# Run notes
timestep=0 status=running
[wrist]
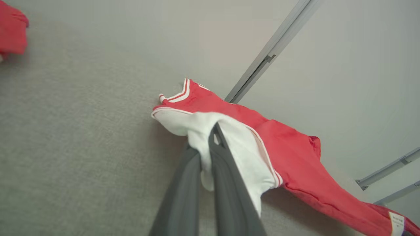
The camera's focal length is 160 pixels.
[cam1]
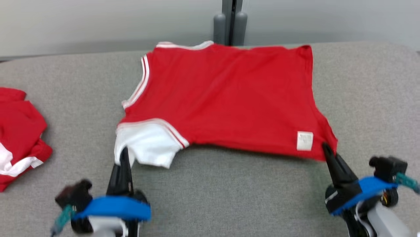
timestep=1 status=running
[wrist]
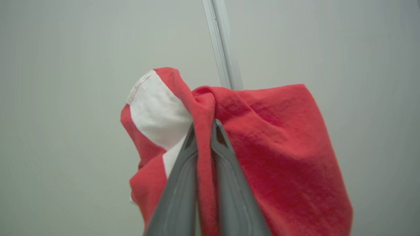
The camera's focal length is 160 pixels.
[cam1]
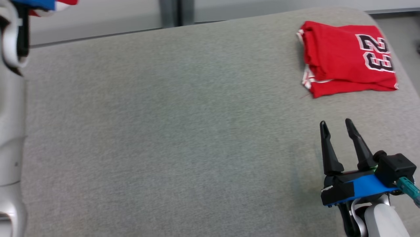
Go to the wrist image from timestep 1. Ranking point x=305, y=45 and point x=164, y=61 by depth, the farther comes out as point x=305, y=45.
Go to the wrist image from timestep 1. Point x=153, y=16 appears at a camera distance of 499 millimeters.
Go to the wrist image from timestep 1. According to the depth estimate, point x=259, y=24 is 550 millimeters from the camera.
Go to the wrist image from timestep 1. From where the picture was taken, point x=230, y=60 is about 543 millimeters away.
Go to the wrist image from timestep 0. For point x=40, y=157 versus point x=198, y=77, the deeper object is point x=198, y=77.
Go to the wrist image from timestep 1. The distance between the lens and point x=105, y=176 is 413 millimeters.
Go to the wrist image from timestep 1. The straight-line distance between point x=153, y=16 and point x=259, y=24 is 356 millimeters.
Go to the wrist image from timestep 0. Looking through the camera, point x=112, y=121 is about 184 millimeters away.
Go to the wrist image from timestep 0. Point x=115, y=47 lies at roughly 319 millimeters from the camera.
